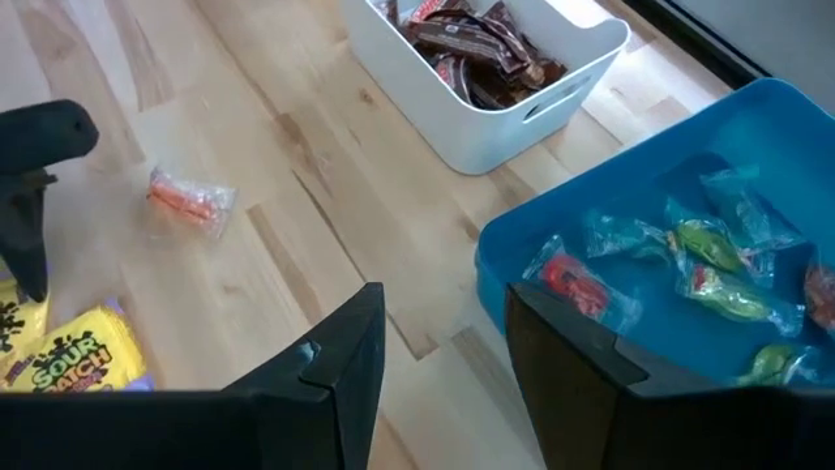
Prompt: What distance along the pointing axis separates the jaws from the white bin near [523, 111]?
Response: 6.8in or so.

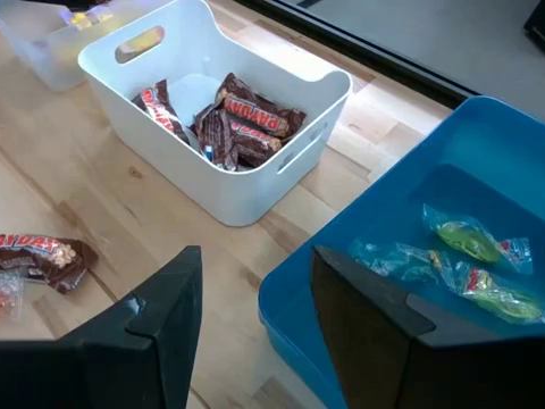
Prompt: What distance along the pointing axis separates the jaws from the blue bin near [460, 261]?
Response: 5.7in or so.

